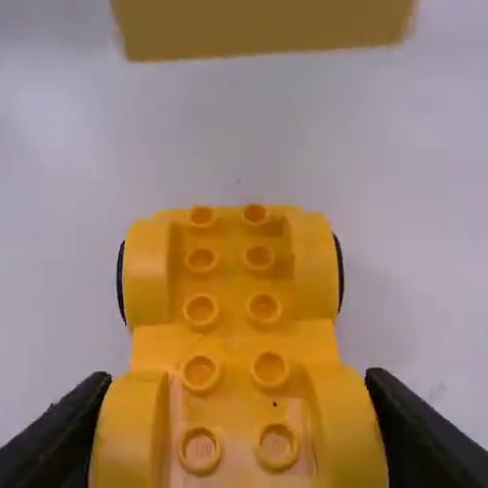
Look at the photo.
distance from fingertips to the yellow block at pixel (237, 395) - 0.005 meters.
